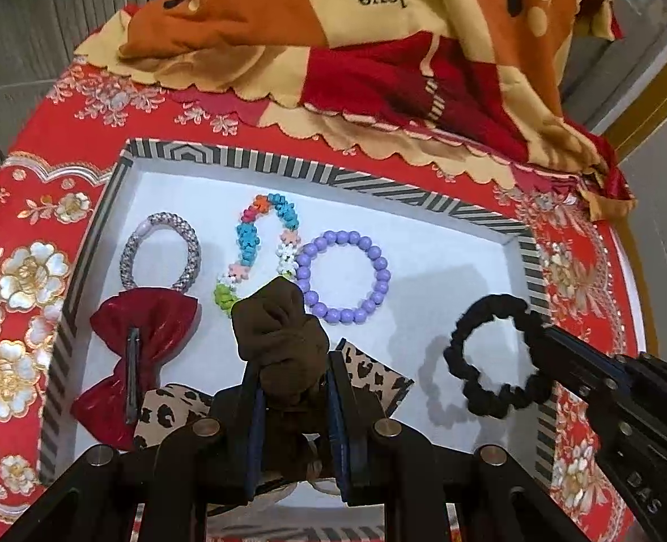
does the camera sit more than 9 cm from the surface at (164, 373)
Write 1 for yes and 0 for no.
1
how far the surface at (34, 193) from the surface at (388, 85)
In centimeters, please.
33.5 cm
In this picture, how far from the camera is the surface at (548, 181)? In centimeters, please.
38.0 cm
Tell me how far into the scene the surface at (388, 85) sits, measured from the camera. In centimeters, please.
31.0 cm
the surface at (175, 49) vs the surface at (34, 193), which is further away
the surface at (175, 49)
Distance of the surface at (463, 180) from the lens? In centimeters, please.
32.8 cm
